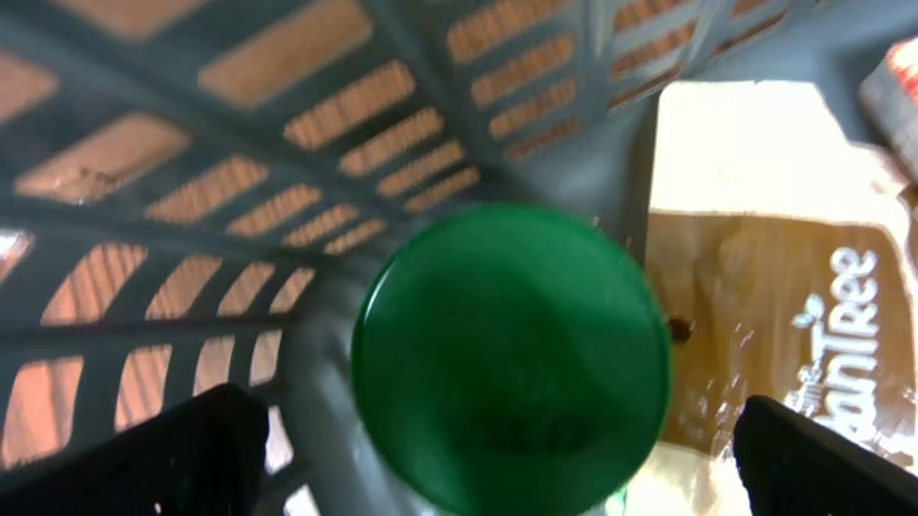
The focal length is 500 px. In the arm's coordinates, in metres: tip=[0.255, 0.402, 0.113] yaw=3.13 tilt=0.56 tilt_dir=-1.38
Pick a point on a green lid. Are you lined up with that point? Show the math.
Green lid: pixel (513, 337)
Going straight down, the gripper lands at: (495, 408)
Gap right in the image ≈ 0.003 m
Gap up in the image ≈ 0.014 m
Image right, in the arm's axes = (cos(yaw), sin(yaw)) = (cos(3.13), sin(3.13)) = (-1.000, 0.012)
Image up, in the arm's axes = (-sin(yaw), cos(yaw)) = (-0.012, -1.000)
Move = gap right * image right + gap up * image up = 0.003 * (-1.000, 0.012) + 0.014 * (-0.012, -1.000) = (-0.003, -0.014) m
Goal = tip + move = (0.255, 0.402) + (-0.003, -0.014) = (0.252, 0.388) m
Distance to move = sqrt((-0.003)^2 + (-0.014)^2) = 0.014 m
Lined up (within 0.02 m)? 0.014 < 0.02, so yes
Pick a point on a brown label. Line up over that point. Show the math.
Brown label: pixel (781, 285)
Going straight down, the gripper lands at: (495, 408)
Gap right in the image ≈ 0.073 m
Gap up in the image ≈ 0.025 m
Image right, in the arm's axes = (cos(yaw), sin(yaw)) = (cos(3.13), sin(3.13)) = (-1.000, 0.012)
Image up, in the arm's axes = (-sin(yaw), cos(yaw)) = (-0.012, -1.000)
Move = gap right * image right + gap up * image up = 0.073 * (-1.000, 0.012) + 0.025 * (-0.012, -1.000) = (-0.073, -0.024) m
Goal = tip + move = (0.255, 0.402) + (-0.073, -0.024) = (0.182, 0.378) m
Distance to move = sqrt((-0.073)^2 + (-0.024)^2) = 0.077 m
Lined up already (within 0.02 m)? 0.077 >= 0.02, so no
